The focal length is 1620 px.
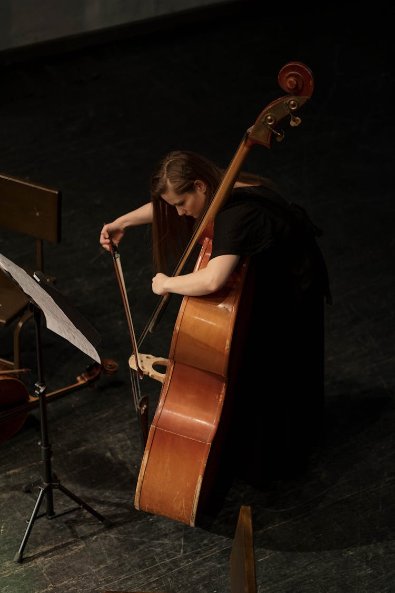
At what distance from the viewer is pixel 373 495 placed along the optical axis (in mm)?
6230

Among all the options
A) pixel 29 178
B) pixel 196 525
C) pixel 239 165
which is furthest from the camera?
pixel 29 178

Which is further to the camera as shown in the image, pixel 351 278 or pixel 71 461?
pixel 351 278

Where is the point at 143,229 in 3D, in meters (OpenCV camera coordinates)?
(-0.30, -0.37, 8.93)

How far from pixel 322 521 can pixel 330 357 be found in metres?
1.54

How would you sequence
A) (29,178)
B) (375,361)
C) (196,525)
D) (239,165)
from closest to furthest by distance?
(239,165), (196,525), (375,361), (29,178)

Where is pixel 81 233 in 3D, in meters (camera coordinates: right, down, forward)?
(-0.63, -0.34, 8.76)

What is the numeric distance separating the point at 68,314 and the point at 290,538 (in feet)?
5.96

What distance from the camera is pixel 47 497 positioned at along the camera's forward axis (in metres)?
5.87

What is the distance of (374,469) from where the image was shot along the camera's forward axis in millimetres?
6437

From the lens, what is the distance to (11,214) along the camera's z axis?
22.6ft

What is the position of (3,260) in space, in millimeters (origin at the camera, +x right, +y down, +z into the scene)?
(-532, -100, 4426)

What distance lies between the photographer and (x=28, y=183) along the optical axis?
21.8ft

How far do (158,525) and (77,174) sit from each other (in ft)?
13.1

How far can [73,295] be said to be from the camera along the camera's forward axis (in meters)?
8.03

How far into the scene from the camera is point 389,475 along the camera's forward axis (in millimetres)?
6391

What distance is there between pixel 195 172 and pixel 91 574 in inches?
58.1

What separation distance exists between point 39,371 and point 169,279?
0.57 meters

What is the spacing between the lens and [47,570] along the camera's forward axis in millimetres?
5645

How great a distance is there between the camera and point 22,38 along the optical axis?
11.3 m

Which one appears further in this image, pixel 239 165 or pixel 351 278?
pixel 351 278

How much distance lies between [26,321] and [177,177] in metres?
1.78

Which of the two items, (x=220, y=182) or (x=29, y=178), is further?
(x=29, y=178)
